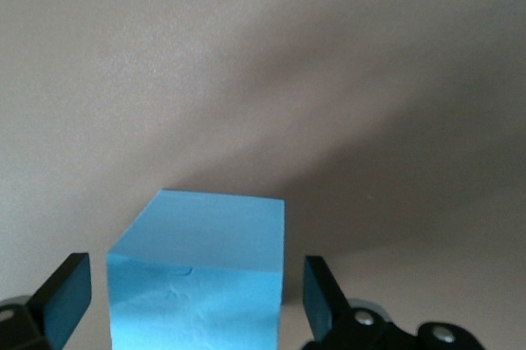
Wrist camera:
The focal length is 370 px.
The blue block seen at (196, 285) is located 4.4 cm from the end effector's fingertips.
